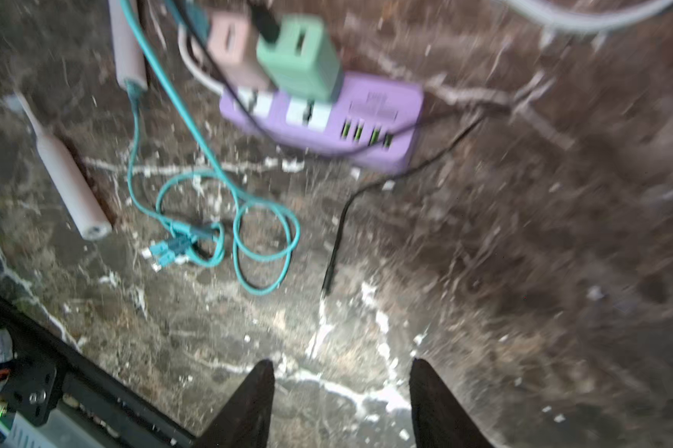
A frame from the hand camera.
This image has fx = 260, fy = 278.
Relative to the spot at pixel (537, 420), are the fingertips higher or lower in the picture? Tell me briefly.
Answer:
In the picture, the fingertips appear higher than the spot at pixel (537, 420).
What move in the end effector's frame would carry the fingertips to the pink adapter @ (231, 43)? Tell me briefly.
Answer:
Shift 2.7 inches left, 4.3 inches up and 4.9 inches forward.
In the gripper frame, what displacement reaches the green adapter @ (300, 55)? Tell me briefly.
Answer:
Go 0.9 inches left, 4.0 inches up and 4.3 inches forward.
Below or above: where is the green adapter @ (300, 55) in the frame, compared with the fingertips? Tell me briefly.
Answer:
The green adapter @ (300, 55) appears above the fingertips in the frame.
